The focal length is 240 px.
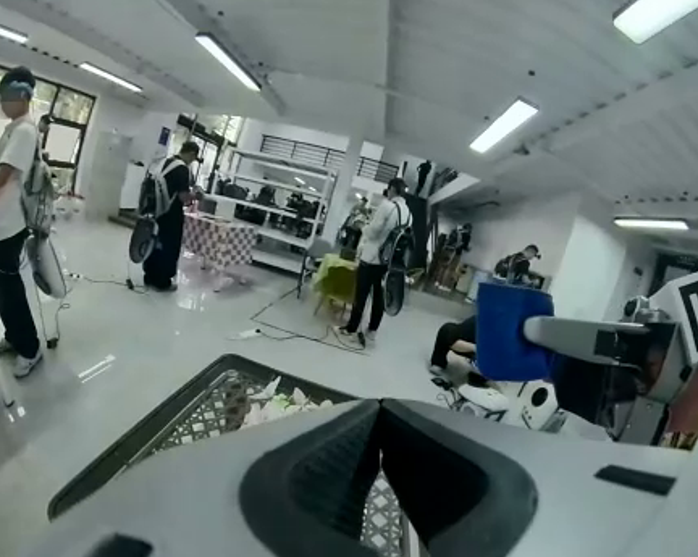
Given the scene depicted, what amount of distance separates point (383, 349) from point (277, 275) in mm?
2233

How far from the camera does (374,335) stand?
8.655ft

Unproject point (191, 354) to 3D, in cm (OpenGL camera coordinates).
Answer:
(-111.3, -52.6, -154.2)

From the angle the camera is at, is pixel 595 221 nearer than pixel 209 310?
No

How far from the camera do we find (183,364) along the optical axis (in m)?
1.42

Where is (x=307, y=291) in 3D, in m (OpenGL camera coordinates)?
(-0.595, -0.185, -3.499)

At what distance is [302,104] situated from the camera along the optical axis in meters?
3.50

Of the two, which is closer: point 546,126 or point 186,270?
point 546,126

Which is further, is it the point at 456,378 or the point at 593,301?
the point at 593,301

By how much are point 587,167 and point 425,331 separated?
3.12m

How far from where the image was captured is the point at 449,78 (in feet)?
6.31

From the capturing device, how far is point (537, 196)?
381.8 centimetres

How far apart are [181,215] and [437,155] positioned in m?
3.90

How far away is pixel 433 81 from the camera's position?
6.806 ft

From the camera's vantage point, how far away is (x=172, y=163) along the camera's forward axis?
191.2cm

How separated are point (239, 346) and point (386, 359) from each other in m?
1.32

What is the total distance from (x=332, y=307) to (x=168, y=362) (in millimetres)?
2034

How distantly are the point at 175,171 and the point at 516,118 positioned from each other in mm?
3069

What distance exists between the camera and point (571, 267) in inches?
114.18

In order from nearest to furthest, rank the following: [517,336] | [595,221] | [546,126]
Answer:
[517,336] → [546,126] → [595,221]

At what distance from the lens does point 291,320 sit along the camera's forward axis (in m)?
2.50

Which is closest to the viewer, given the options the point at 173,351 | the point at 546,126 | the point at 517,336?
the point at 517,336

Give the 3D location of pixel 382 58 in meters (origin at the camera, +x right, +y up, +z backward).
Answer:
(0.250, 1.998, -1.751)
